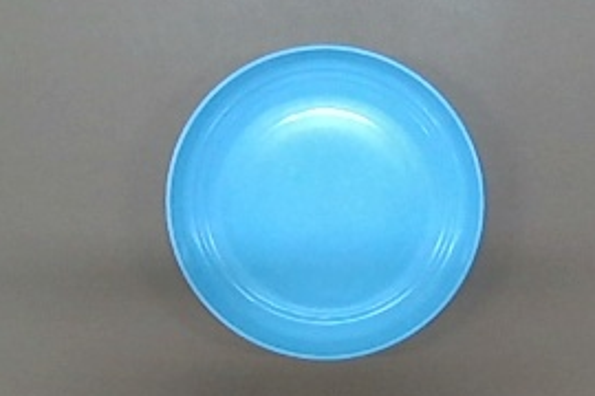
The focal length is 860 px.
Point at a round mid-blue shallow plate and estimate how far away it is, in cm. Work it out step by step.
Location: (327, 199)
Edge pixels: (168, 203), (483, 203)
Span in pixels = 483 - 168 = 315 px
Actual span ≈ 19.6 cm
Depth = focal length × actual span / span in pixels = 860 × 19.6 / 315 = 53.5 cm
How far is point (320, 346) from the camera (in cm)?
55.0
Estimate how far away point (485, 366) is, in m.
0.57
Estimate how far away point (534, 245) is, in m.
0.56
